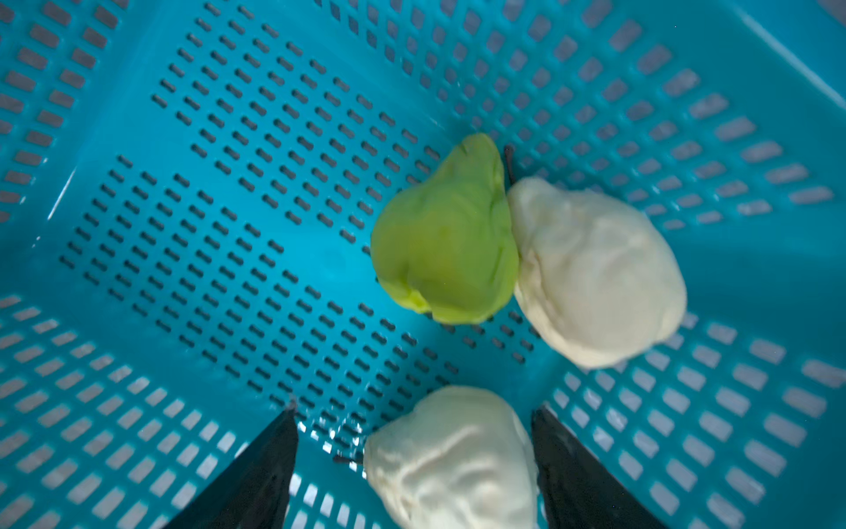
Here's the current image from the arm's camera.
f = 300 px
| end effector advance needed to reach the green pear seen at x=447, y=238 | 4cm |
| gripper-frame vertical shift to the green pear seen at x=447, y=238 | 5cm up |
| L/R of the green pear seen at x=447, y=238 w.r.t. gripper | right |
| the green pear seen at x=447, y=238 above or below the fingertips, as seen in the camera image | above |
